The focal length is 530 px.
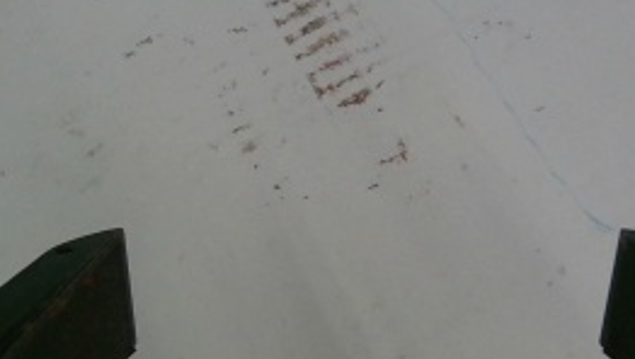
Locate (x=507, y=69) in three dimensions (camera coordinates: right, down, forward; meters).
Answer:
(0.091, -0.052, 0.257)

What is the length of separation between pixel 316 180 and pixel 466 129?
0.241 feet

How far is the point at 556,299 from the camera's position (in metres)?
0.212

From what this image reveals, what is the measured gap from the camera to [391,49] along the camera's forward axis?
260mm

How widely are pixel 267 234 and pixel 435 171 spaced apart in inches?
3.10

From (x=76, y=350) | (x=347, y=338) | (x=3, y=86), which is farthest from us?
(x=3, y=86)

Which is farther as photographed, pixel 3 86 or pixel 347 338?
pixel 3 86

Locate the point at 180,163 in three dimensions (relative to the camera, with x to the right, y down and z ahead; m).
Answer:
(-0.060, -0.007, 0.233)

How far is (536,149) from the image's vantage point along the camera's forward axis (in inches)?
9.45

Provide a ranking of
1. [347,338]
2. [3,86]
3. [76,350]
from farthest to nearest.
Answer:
[3,86]
[347,338]
[76,350]

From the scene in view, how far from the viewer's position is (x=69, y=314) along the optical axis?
0.071 meters

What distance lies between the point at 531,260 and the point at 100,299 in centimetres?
18.6

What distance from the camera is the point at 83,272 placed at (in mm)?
76

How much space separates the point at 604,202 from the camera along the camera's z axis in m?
0.230

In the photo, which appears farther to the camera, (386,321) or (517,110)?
(517,110)

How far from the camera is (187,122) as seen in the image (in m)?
0.241

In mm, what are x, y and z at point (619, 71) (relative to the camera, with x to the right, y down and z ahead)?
(146, -52, 258)

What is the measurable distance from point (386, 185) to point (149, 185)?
0.103 meters

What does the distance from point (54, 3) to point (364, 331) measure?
0.218 meters

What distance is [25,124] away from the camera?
0.239 m

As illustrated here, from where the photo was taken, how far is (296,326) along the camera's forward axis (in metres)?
0.206

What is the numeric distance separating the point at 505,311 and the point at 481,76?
4.40 inches

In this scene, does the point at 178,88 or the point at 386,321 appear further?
the point at 178,88
